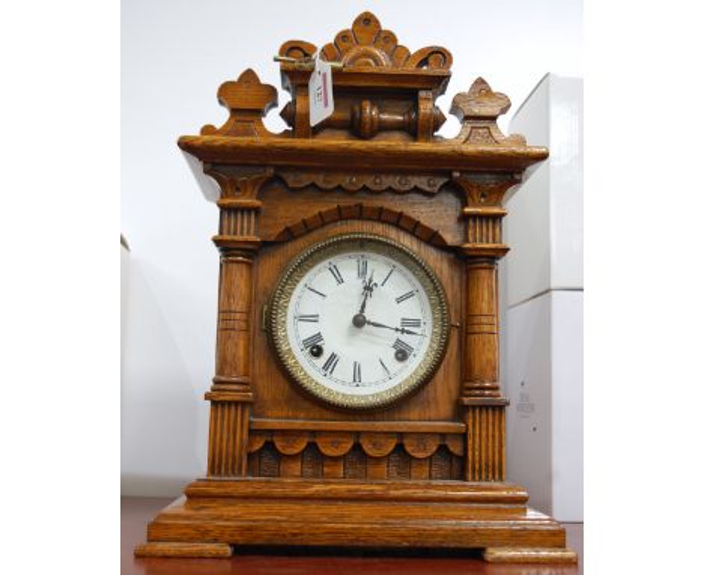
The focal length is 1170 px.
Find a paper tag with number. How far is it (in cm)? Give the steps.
Pixel: (321, 92)
Endpoints: (319, 122), (322, 60)
Span in pixels = sqrt((322 - 319)^2 + (122 - 60)^2) = 62 px
Actual span ≈ 5.5 cm
Distance from the camera = focal length * actual span / span in pixels = 1170 * 5.5 / 62 = 103.8 cm
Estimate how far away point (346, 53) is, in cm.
108.8
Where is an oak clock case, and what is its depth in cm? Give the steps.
Pixel: (357, 315)
Endpoints: (352, 545), (366, 12)
Span in pixels = sqrt((366 - 352)^2 + (545 - 12)^2) = 533 px
Actual span ≈ 48.4 cm
Distance from the camera = focal length * actual span / span in pixels = 1170 * 48.4 / 533 = 106.2 cm
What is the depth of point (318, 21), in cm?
141.0
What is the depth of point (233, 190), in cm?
106.8
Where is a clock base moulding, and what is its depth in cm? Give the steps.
Pixel: (355, 518)
Endpoints: (160, 515), (563, 530)
Span in pixels = sqrt((563 - 160)^2 + (530 - 515)^2) = 403 px
Actual span ≈ 34.5 cm
Distance from the camera = focal length * actual span / span in pixels = 1170 * 34.5 / 403 = 100.2 cm
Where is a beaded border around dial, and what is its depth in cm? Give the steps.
Pixel: (322, 256)
Endpoints: (273, 295), (447, 340)
Span in pixels = sqrt((447 - 273)^2 + (340 - 295)^2) = 180 px
Actual span ≈ 16.4 cm
Distance from the camera = focal length * actual span / span in pixels = 1170 * 16.4 / 180 = 106.6 cm
